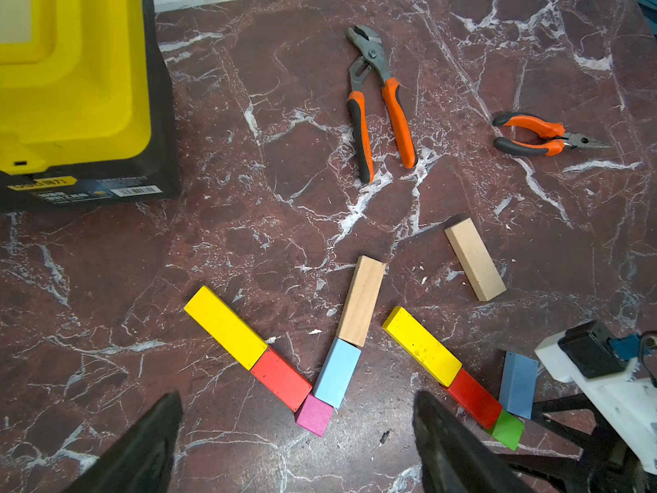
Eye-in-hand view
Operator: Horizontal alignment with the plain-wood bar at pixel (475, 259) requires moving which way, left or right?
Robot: For the plain-wood bar at pixel (475, 259), it's right.
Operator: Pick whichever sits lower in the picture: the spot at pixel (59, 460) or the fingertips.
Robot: In the picture, the spot at pixel (59, 460) appears lower than the fingertips.
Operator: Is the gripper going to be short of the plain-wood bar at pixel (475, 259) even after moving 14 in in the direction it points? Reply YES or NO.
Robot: NO
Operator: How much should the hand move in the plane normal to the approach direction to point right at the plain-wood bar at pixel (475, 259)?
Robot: Go 8.4 in to the right and 2.9 in down.
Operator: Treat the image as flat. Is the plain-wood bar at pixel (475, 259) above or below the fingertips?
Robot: In the image, the plain-wood bar at pixel (475, 259) is above the fingertips.
